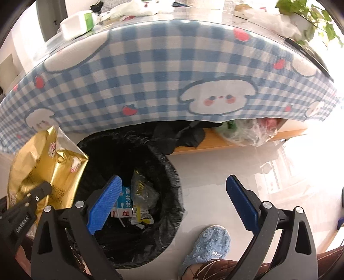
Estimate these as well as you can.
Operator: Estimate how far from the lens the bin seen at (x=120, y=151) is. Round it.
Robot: 30 centimetres
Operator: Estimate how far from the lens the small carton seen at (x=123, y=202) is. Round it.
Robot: 37 centimetres
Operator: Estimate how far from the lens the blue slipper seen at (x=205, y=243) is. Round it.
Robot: 31 centimetres
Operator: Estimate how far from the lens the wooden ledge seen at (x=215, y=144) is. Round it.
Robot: 36 centimetres
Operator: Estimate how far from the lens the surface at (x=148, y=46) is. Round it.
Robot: 11 centimetres
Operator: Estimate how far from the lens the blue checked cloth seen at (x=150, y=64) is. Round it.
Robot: 13 centimetres
